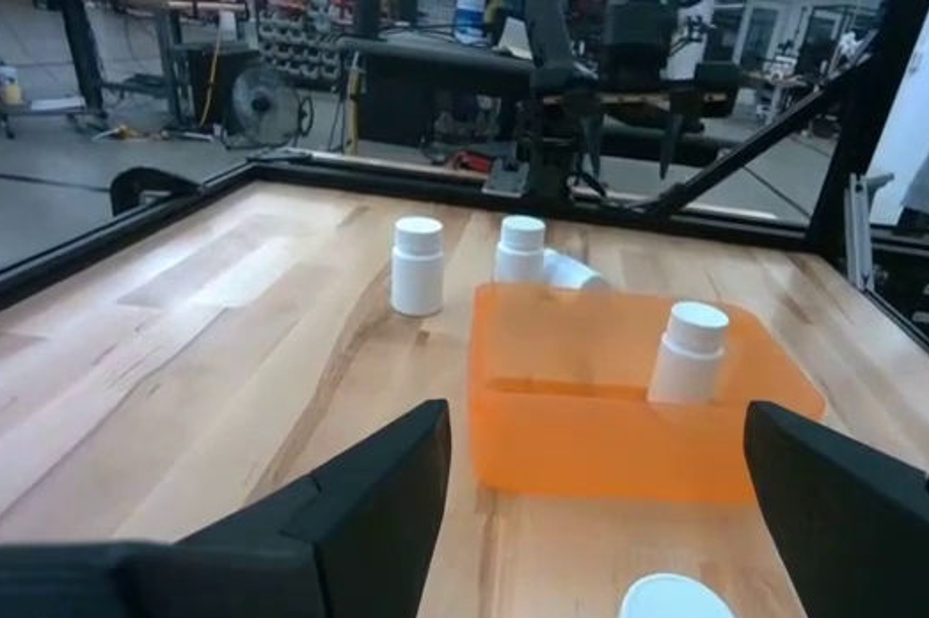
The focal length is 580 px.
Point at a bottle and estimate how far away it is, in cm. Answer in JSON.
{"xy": [420, 258], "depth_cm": 42.8}
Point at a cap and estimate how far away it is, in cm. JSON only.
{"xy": [672, 610], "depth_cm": 17.3}
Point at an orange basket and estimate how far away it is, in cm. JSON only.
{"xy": [572, 437], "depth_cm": 28.4}
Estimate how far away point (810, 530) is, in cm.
8.3
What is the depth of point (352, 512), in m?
0.065
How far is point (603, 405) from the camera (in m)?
0.274
